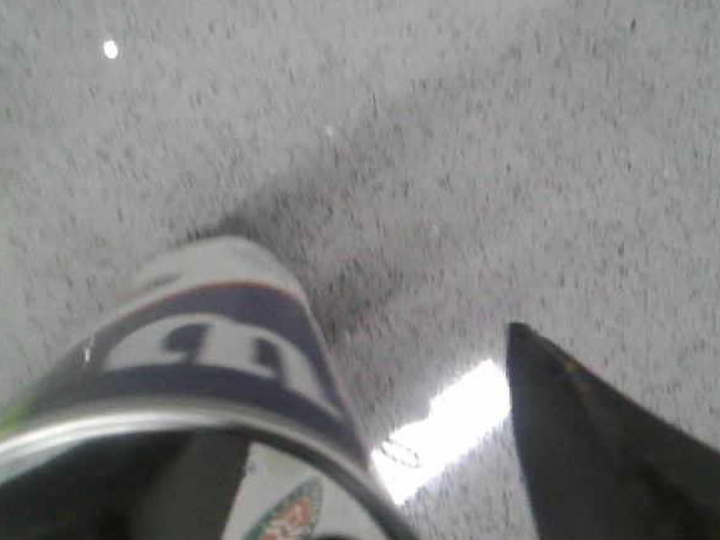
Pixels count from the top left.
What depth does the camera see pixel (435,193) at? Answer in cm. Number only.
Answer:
29.4
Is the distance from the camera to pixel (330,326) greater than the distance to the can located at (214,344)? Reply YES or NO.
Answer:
YES
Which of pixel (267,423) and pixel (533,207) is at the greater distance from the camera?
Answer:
pixel (533,207)
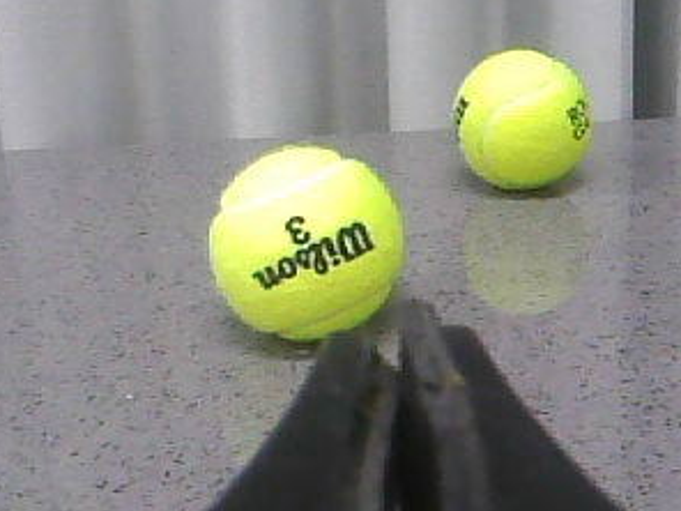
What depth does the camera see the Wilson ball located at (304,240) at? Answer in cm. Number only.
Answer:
37.4
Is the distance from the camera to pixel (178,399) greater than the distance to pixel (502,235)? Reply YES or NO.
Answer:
NO
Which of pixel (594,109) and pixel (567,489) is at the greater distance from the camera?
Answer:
pixel (594,109)
